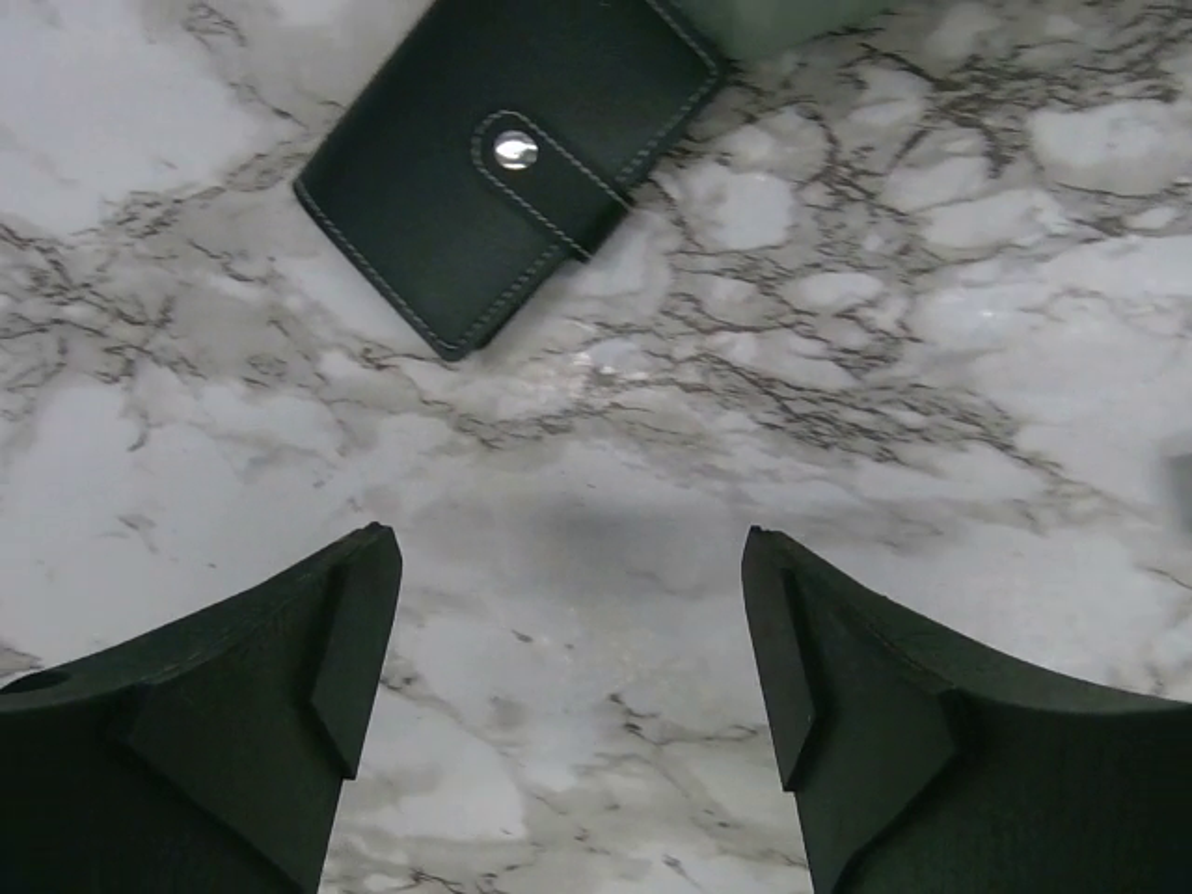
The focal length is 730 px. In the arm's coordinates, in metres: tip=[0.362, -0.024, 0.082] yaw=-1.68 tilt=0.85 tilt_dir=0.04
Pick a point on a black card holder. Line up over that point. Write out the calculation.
Black card holder: pixel (487, 162)
Spot straight below the gripper: (618, 512)
Error right in the image: about -0.030 m
Error up in the image: about 0.093 m
Image right, in the arm's axes = (cos(yaw), sin(yaw)) = (cos(-1.68), sin(-1.68)) = (-0.109, -0.994)
Image up, in the arm's axes = (-sin(yaw), cos(yaw)) = (0.994, -0.109)
Move = error right * image right + error up * image up = -0.030 * (-0.109, -0.994) + 0.093 * (0.994, -0.109) = (0.096, 0.020) m
Target = tip + move = (0.362, -0.024) + (0.096, 0.020) = (0.458, -0.004) m
Length of the move = sqrt(0.096^2 + 0.020^2) = 0.098 m
Lined up already (within 0.02 m)? 0.098 >= 0.02, so no
